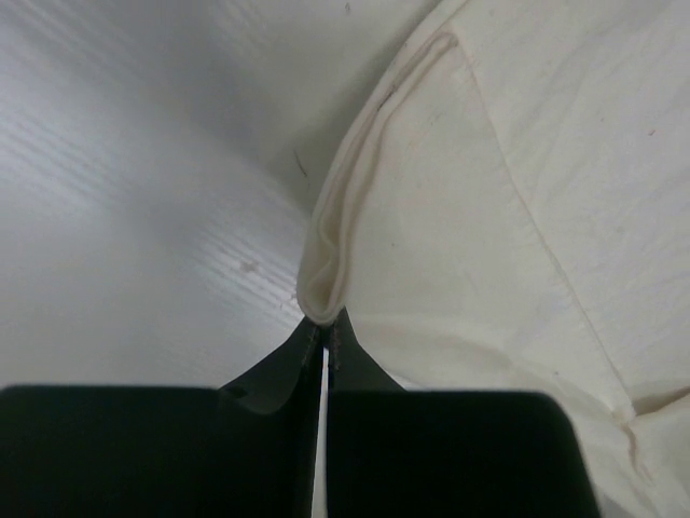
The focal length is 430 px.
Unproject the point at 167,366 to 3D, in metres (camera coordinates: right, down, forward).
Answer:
(-0.087, 0.051, 0.207)

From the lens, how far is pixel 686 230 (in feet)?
0.93

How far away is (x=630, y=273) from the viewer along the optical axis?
28.6cm

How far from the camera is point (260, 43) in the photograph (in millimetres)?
144

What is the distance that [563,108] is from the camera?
0.20 metres

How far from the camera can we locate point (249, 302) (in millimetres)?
202

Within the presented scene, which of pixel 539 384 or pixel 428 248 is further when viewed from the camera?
pixel 539 384

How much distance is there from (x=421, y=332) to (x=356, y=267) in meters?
0.07

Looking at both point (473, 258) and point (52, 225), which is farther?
point (473, 258)

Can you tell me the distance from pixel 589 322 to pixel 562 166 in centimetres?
13.2

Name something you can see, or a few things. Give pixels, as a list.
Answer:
- hem (323, 283)

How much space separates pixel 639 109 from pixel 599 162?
31 millimetres

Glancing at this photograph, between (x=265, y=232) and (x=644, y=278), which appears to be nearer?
(x=265, y=232)

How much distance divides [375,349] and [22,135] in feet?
0.59

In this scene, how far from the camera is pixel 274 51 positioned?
0.481 ft

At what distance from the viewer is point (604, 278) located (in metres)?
0.28

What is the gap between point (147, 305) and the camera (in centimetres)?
18.5

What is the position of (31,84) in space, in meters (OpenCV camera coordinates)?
(-0.097, -0.055, 0.130)
